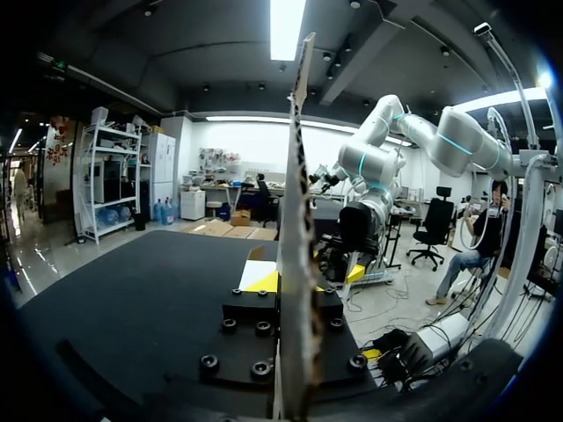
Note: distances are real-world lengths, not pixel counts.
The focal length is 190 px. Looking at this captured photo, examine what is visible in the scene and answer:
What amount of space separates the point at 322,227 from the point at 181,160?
4.442m

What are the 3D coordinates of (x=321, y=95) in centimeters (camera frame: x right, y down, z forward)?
(92.4, -268.6, 386.5)

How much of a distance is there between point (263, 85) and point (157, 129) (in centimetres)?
278.8

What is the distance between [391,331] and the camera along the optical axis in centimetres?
90.8

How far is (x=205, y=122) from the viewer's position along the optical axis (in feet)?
15.228

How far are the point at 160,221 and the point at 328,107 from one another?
486.0 cm

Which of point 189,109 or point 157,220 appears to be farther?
point 189,109

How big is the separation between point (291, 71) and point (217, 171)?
125.32 inches

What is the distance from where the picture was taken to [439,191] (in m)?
2.226

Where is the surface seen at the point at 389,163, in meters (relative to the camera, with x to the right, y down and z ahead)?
(0.294, -0.117, 0.447)

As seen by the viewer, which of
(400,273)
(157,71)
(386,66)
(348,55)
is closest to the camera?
(400,273)

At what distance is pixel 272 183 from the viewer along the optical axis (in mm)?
4673

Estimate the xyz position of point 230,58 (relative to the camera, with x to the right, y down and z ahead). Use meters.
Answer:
(-1.073, -2.981, 2.755)

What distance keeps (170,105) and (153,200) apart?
256.8 centimetres

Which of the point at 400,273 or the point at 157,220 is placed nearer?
the point at 400,273

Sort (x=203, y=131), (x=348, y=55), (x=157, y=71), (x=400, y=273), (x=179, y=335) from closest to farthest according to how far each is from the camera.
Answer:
(x=179, y=335) < (x=400, y=273) < (x=348, y=55) < (x=157, y=71) < (x=203, y=131)

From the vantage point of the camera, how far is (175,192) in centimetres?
413.8

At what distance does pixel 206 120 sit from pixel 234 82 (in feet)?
4.694

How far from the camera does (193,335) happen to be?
218mm

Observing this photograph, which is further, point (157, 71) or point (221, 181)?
point (221, 181)

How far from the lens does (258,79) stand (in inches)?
146.45

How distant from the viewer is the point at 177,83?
11.475 feet

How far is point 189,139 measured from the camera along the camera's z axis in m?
4.570
